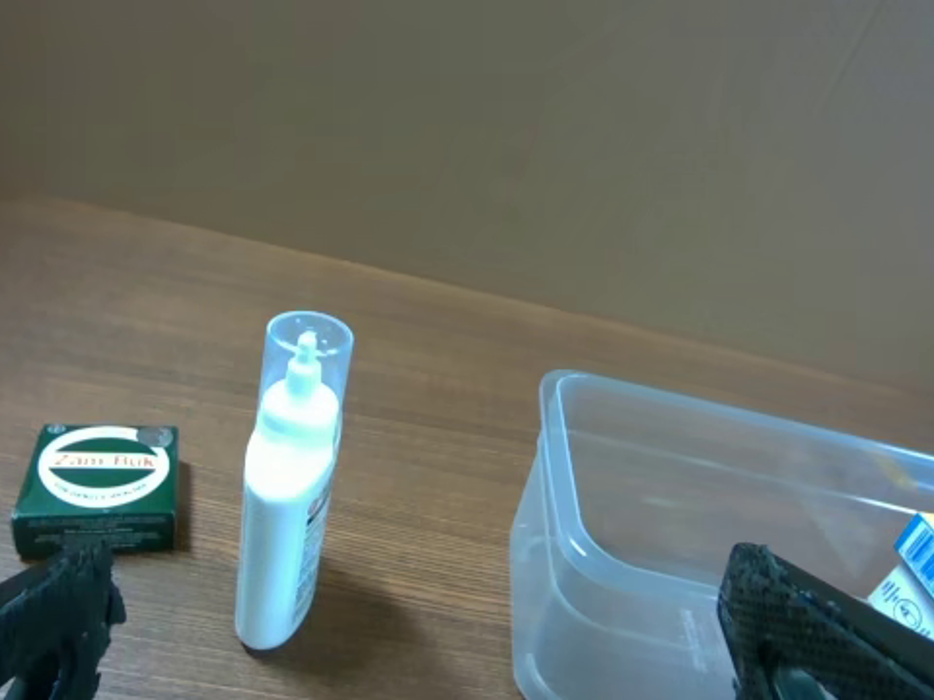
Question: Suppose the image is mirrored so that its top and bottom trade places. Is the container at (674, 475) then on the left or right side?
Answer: Right.

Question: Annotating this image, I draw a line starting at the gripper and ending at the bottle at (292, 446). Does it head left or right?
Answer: Left.

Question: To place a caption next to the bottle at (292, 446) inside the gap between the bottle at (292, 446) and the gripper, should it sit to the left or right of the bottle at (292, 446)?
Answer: Right.

